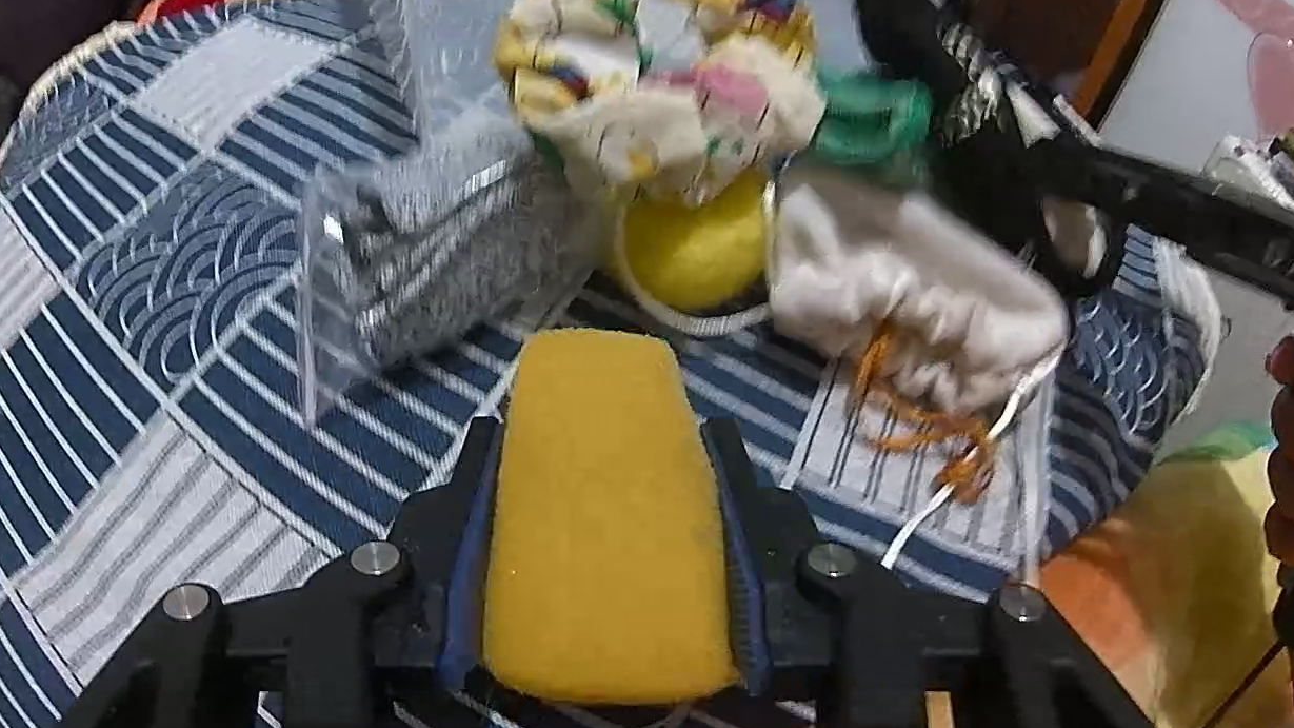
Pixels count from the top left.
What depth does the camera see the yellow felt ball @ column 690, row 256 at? 15.6 cm
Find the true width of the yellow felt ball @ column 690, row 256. 3.6 cm
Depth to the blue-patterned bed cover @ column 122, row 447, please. 13.2 cm
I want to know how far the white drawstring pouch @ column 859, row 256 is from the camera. 15.3 cm
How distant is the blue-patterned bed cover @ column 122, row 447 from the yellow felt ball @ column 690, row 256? 15.9 cm
